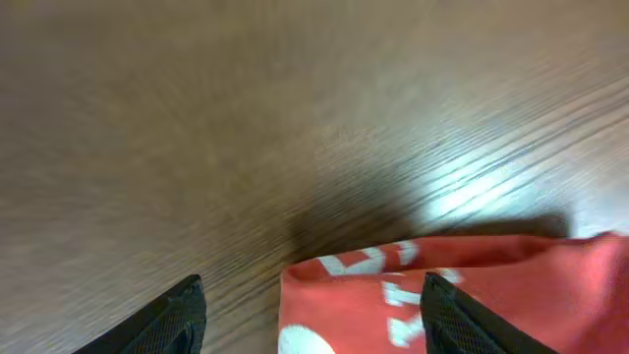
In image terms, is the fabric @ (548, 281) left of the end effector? No
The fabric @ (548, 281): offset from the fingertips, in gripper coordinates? 133 mm to the right, 60 mm down, 65 mm forward
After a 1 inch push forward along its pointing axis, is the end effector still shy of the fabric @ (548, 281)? Yes
